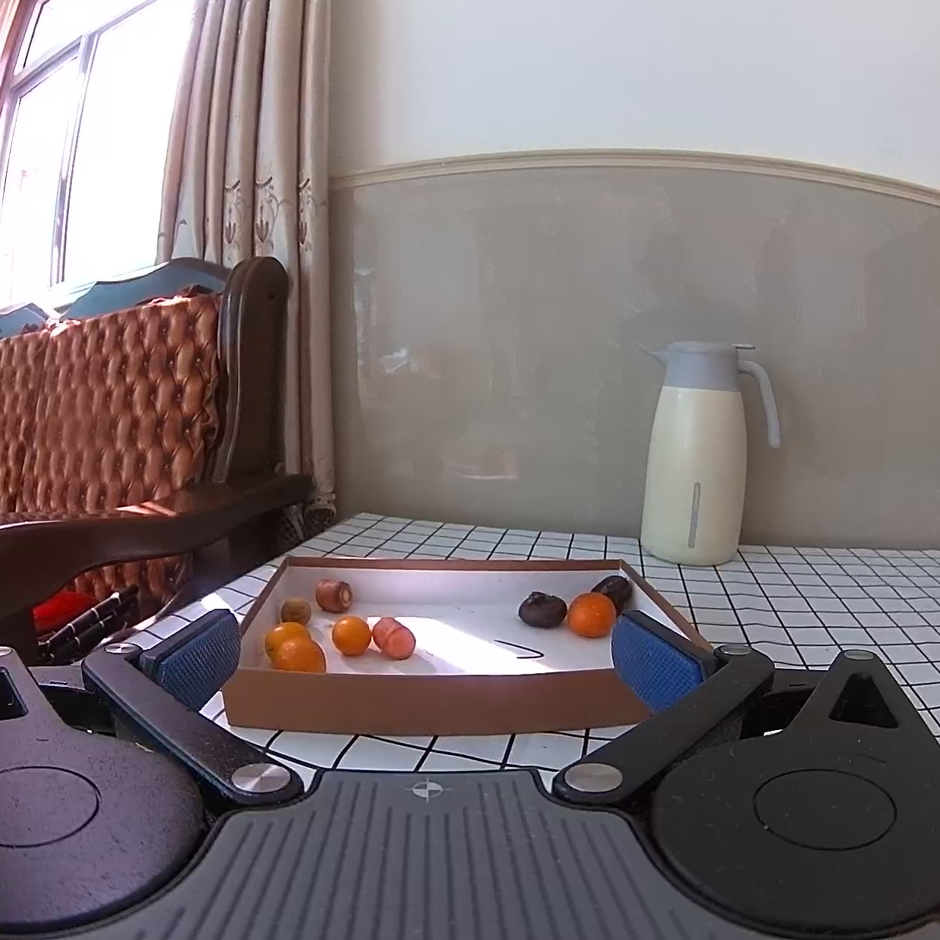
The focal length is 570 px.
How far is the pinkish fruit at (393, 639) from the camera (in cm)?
43.9
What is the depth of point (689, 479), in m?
0.622
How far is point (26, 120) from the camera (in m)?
1.317
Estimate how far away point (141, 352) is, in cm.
79.9
